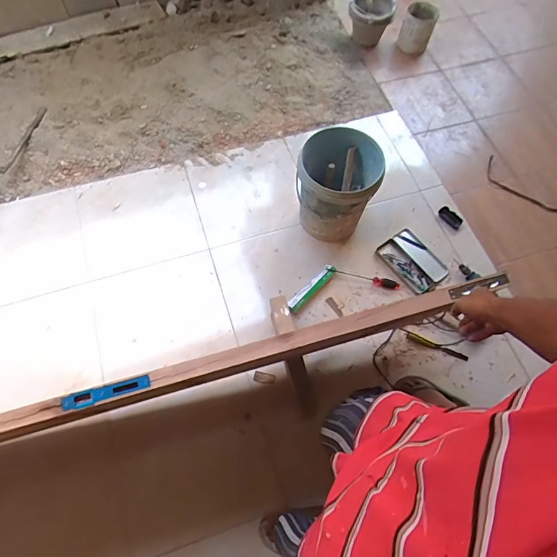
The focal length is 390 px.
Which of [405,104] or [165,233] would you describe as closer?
[165,233]

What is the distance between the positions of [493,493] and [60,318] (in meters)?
1.620

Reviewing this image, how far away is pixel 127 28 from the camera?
7.508 ft

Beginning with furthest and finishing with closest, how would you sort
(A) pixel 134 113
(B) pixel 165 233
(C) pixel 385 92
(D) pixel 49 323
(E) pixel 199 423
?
(C) pixel 385 92
(A) pixel 134 113
(B) pixel 165 233
(D) pixel 49 323
(E) pixel 199 423

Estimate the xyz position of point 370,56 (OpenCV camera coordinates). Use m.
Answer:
(0.571, -1.380, 2.442)

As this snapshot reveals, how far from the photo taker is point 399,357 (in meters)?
1.479

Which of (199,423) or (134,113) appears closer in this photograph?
(199,423)

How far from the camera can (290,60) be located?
2.247 meters

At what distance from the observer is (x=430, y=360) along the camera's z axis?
58.02 inches

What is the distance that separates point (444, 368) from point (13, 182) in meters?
2.014

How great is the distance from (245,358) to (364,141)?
3.326 ft

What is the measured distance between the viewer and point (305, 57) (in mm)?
2272

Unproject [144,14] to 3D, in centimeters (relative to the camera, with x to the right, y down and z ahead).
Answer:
(-80.0, -157.5, 234.9)

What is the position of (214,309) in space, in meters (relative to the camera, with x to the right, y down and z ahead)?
(-0.249, 0.120, 1.534)

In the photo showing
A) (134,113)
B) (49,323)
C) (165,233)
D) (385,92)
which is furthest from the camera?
(385,92)

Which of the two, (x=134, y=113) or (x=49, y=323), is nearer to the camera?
(x=49, y=323)

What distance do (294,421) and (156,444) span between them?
48.1 cm

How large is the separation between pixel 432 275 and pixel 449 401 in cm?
56.5

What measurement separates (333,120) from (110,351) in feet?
5.133

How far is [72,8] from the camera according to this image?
226.7 cm

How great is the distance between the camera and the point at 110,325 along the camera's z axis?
1.509 meters

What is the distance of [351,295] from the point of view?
1590 millimetres

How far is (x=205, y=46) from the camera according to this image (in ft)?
7.524
